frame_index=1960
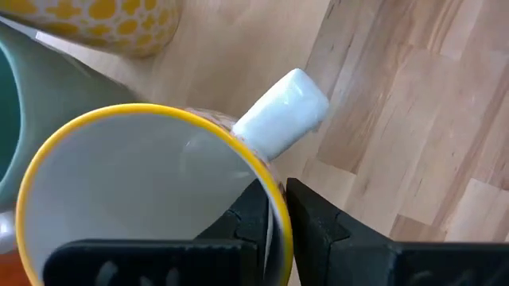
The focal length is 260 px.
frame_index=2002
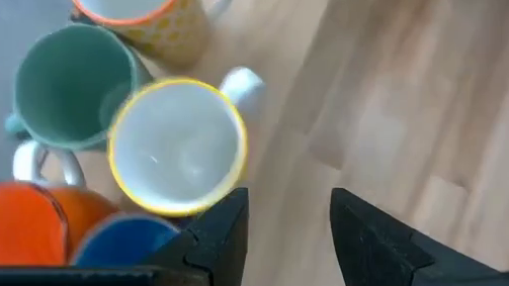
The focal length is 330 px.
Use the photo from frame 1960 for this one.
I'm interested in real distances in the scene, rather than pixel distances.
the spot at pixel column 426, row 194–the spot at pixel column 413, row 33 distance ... 14 centimetres.
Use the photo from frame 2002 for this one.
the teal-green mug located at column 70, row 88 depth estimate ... 27 centimetres.
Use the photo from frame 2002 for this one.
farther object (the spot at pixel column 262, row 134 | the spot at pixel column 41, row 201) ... The spot at pixel column 262, row 134.
